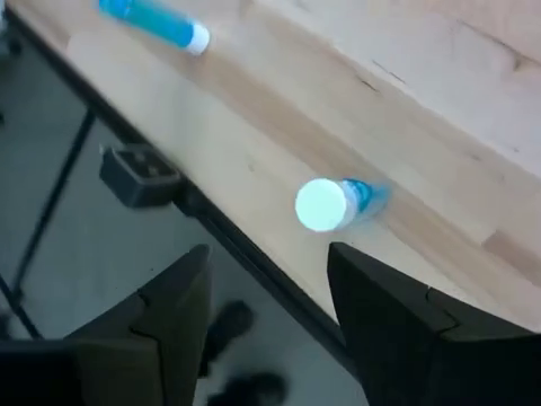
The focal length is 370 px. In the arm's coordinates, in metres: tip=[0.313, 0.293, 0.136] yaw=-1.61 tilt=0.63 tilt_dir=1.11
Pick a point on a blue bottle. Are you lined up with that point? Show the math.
Blue bottle: pixel (330, 203)
Spot straight below the gripper: (336, 231)
Gap right in the picture ≈ -0.002 m
Gap up in the picture ≈ 0.011 m
Picture right, in the arm's axes = (cos(yaw), sin(yaw)) = (cos(-1.61), sin(-1.61)) = (-0.039, -0.999)
Picture up, in the arm's axes = (-sin(yaw), cos(yaw)) = (0.999, -0.039)
Move = gap right * picture right + gap up * picture up = -0.002 * (-0.039, -0.999) + 0.011 * (0.999, -0.039) = (0.011, 0.002) m
Target = tip + move = (0.313, 0.293) + (0.011, 0.002) = (0.324, 0.295) m
Distance to move = sqrt(0.011^2 + 0.002^2) = 0.011 m
Lined up (within 0.02 m)? 0.011 < 0.02, so yes
